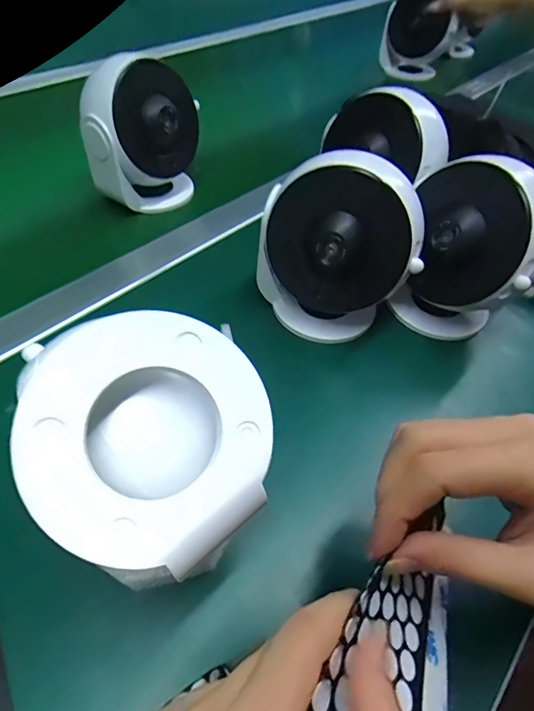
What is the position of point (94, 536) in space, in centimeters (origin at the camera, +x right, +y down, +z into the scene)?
(-5.5, 5.7, 13.7)

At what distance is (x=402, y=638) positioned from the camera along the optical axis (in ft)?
0.55

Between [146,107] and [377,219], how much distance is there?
243 mm

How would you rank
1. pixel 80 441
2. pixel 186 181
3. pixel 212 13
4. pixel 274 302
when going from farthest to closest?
pixel 212 13, pixel 186 181, pixel 274 302, pixel 80 441

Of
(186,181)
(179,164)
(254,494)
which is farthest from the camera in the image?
(186,181)

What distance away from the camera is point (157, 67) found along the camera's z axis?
0.38 metres

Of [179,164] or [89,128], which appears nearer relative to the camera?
[89,128]

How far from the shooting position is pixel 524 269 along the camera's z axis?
0.29m

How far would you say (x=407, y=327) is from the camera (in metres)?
0.35

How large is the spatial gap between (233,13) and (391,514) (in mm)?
2210

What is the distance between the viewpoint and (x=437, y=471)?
15.2 cm

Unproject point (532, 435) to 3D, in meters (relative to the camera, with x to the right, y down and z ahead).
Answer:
(0.092, 0.028, 0.150)

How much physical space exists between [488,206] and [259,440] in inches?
9.08

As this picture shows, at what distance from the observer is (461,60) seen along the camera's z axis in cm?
83.8

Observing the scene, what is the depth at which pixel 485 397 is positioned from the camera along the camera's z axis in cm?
33.6

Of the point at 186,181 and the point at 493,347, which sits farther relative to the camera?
the point at 186,181

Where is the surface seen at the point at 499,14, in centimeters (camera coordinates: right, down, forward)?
(37.9, -55.5, 70.3)

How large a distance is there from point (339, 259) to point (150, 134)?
229mm

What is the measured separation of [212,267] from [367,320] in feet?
0.44

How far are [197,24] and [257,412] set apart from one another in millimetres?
2219

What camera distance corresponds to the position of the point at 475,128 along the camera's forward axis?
1.404ft

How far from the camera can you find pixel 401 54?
0.72m

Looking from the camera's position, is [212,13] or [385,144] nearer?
[385,144]
